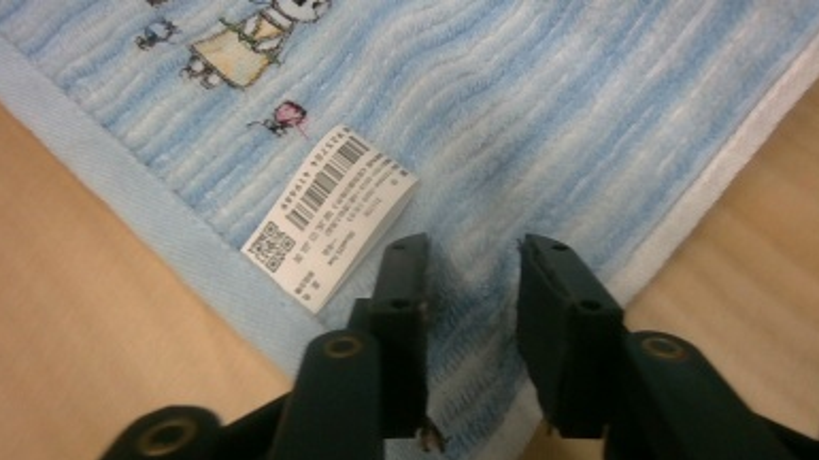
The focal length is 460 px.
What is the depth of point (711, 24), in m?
0.13
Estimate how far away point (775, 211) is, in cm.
12.2
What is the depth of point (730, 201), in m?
0.12
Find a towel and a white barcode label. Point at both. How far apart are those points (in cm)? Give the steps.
Towel: pixel (573, 105), depth ≈ 11.6 cm
White barcode label: pixel (330, 214), depth ≈ 11.8 cm
Gap across the image ≈ 6.7 cm
Depth gap = 11.8 - 11.6 = 0.2 cm
Total distance = √(gap across the image² + depth gap²) = √(6.7² + 0.2²) = 6.7 cm
